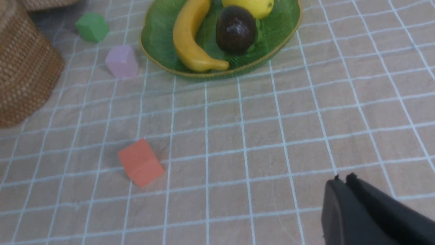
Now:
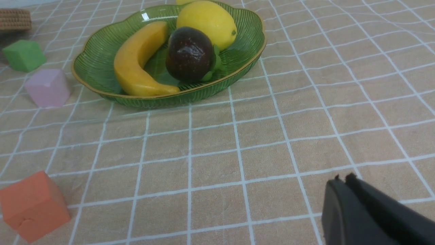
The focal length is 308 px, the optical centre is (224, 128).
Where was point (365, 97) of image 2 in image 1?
[384, 70]
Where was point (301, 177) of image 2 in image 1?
[328, 140]
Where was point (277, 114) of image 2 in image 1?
[310, 85]
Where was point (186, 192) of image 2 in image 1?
[242, 151]
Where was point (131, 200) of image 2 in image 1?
[204, 157]
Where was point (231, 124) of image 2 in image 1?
[273, 94]
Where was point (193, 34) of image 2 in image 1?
[239, 14]
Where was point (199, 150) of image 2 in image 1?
[249, 117]
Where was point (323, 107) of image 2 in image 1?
[348, 79]
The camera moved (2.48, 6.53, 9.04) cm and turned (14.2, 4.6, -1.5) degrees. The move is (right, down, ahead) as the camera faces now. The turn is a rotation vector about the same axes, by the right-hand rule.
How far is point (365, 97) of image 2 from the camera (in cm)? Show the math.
Match in image 1: (384, 70)
Lens distortion: small
Corrected for the turn = (384, 70) rotated by (-14.2, -4.6, 1.5) degrees = (352, 151)
Shift in y = 151 - 97 = 54 px
Pixels from centre = 151 - 128 = 23 px
Depth = (focal length * move down - pixels from centre * move ahead) / shift = (308 * 6.53 - 23 * 9.04) / 54 = (2011.24 - 207.92) / 54 = 1803.32 / 54 = 33.4 cm
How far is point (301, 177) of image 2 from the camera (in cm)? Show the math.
Match in image 1: (328, 140)
Lens distortion: small
Corrected for the turn = (328, 140) rotated by (-14.2, -4.6, 1.5) degrees = (303, 220)
Shift in y = 220 - 177 = 43 px
Pixels from centre = 220 - 128 = 92 px
Depth = (focal length * move down - pixels from centre * move ahead) / shift = (308 * 6.53 - 92 * 9.04) / 43 = (2011.24 - 831.68) / 43 = 1179.56 / 43 = 27.4 cm
